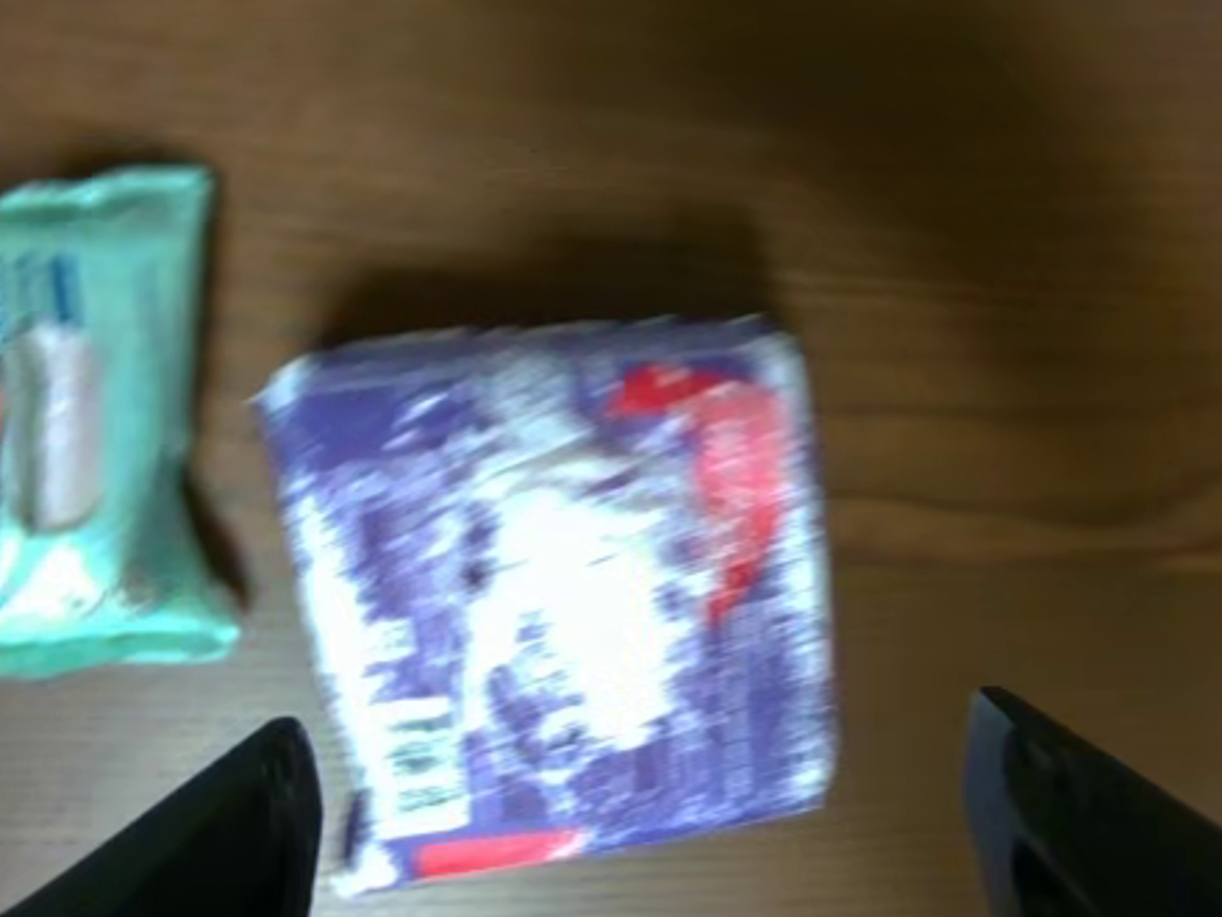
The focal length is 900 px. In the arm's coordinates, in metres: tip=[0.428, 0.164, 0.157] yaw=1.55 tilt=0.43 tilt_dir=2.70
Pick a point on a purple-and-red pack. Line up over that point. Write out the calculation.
Purple-and-red pack: pixel (548, 484)
Spot straight below the gripper: (531, 591)
Offset right in the picture ≈ 0.004 m
Offset up in the picture ≈ 0.024 m
Picture right, in the arm's axes = (cos(yaw), sin(yaw)) = (cos(1.55), sin(1.55)) = (0.021, 1.000)
Picture up, in the arm's axes = (-sin(yaw), cos(yaw)) = (-1.000, 0.021)
Move = offset right × picture right + offset up × picture up = 0.004 × (0.021, 1.000) + 0.024 × (-1.000, 0.021) = (-0.024, 0.005) m
Target = tip + move = (0.428, 0.164) + (-0.024, 0.005) = (0.404, 0.169) m
Distance to move = √((-0.024)² + 0.005²) = 0.025 m
Lined up to begin with (within 0.02 m)? 0.025 ≥ 0.02, so no
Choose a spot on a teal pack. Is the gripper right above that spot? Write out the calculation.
Teal pack: pixel (59, 582)
Spot straight below the gripper: (531, 591)
Offset right in the picture ≈ -0.102 m
Offset up in the picture ≈ 0.002 m
Picture right, in the arm's axes = (cos(yaw), sin(yaw)) = (cos(1.55), sin(1.55)) = (0.021, 1.000)
Picture up, in the arm's axes = (-sin(yaw), cos(yaw)) = (-1.000, 0.021)
Move = offset right × picture right + offset up × picture up = -0.102 × (0.021, 1.000) + 0.002 × (-1.000, 0.021) = (-0.004, -0.102) m
Target = tip + move = (0.428, 0.164) + (-0.004, -0.102) = (0.424, 0.062) m
Distance to move = √((-0.004)² + (-0.102)²) = 0.102 m
Lined up (within 0.02 m)? 0.102 ≥ 0.02, so no
